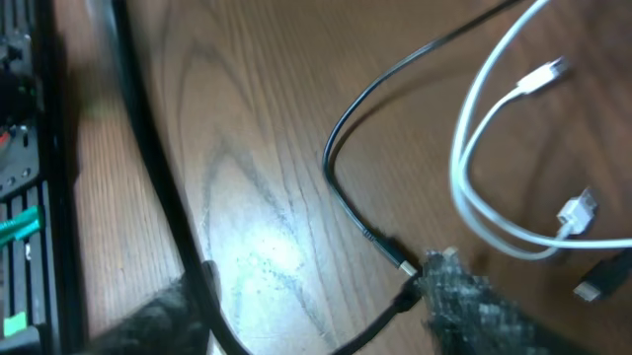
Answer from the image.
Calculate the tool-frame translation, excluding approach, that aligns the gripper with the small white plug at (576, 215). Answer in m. Right 0.152 m; down 0.026 m.
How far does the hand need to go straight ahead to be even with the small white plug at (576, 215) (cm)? Approx. 8.7 cm.
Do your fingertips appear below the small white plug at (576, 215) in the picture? Yes.
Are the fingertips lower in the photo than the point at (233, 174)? Yes.
